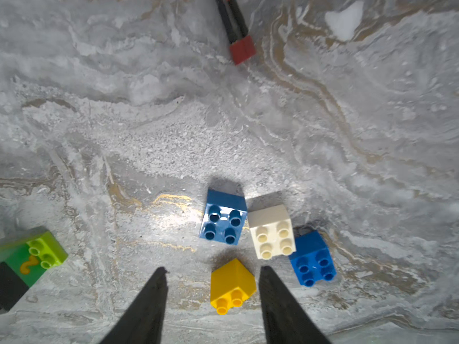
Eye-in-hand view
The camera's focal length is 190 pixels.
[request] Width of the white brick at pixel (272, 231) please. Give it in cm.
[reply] Around 3.2 cm, I'd say.
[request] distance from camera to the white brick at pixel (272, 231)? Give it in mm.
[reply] Roughly 150 mm from the viewpoint.
